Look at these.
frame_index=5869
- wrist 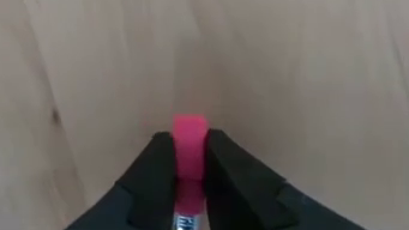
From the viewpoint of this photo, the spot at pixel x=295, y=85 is 11.0 cm away.
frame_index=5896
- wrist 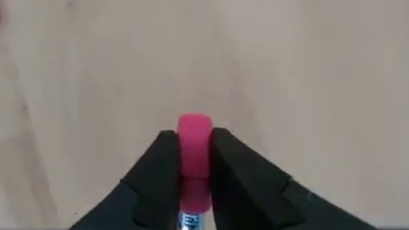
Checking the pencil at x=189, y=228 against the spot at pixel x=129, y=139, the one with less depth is the pencil at x=189, y=228.
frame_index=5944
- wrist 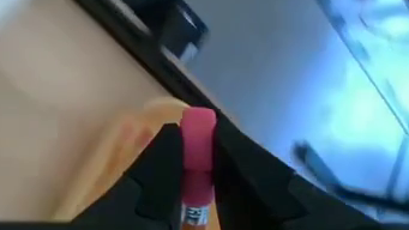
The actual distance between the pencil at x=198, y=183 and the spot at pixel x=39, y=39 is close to 29.2 cm.
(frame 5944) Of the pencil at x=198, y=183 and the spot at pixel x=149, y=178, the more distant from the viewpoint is the pencil at x=198, y=183.
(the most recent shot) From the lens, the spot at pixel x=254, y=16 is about 171.6 cm away.
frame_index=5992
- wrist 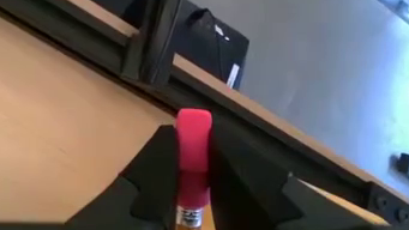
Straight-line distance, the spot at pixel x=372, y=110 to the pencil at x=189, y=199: 164.8 cm.
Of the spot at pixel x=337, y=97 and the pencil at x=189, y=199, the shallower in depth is the pencil at x=189, y=199.
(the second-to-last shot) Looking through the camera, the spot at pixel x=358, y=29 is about 219.6 cm away.
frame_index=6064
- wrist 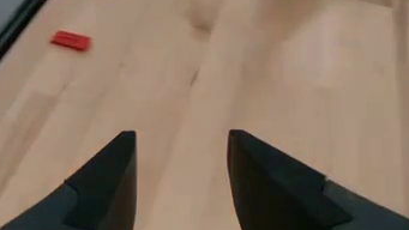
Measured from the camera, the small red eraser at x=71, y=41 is 47.4 cm away.
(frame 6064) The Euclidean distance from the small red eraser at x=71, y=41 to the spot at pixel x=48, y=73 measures 5.4 cm.
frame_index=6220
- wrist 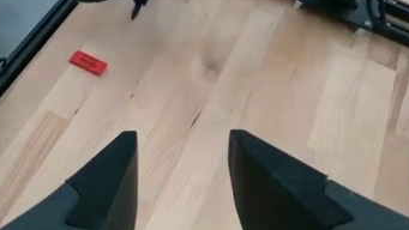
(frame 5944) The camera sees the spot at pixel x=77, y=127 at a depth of 36.3 cm.
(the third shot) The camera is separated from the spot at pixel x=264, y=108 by 177.4 cm.
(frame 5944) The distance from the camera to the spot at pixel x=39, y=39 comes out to 33.5 cm.
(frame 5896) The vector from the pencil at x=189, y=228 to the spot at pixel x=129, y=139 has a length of 15.1 cm.
